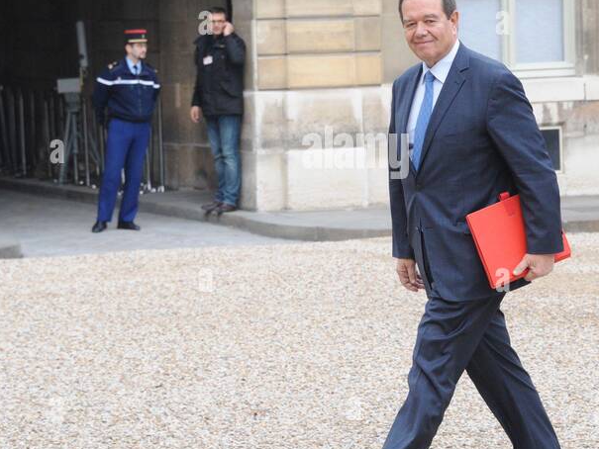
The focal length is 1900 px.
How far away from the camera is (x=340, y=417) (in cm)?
823

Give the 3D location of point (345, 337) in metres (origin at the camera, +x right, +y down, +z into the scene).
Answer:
(0.24, 0.61, 10.22)

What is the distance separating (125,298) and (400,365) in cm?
288

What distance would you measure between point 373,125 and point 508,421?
10.2 metres

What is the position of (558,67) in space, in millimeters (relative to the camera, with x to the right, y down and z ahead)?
(2454, -1485, 17902)

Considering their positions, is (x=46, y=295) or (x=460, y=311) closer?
(x=460, y=311)

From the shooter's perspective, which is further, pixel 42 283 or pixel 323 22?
pixel 323 22

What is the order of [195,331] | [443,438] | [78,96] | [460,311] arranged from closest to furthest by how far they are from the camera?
1. [460,311]
2. [443,438]
3. [195,331]
4. [78,96]

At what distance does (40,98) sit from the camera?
846 inches

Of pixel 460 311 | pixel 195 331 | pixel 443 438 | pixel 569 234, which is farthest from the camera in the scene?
pixel 569 234

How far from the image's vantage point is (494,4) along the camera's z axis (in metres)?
17.8

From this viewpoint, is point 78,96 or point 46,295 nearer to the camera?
point 46,295

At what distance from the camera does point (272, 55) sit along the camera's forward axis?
16.6 m

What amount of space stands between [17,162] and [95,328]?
1121cm

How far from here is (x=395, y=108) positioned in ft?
22.2

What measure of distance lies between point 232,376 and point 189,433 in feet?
4.16

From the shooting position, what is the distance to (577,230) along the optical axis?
1548cm

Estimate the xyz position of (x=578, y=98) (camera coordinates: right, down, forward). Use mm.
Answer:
(2596, -1174, 17589)

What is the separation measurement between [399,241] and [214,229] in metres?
9.50

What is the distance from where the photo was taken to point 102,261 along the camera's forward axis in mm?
13560

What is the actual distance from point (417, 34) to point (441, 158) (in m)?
0.44

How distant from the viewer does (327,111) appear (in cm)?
1672

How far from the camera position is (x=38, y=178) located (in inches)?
820
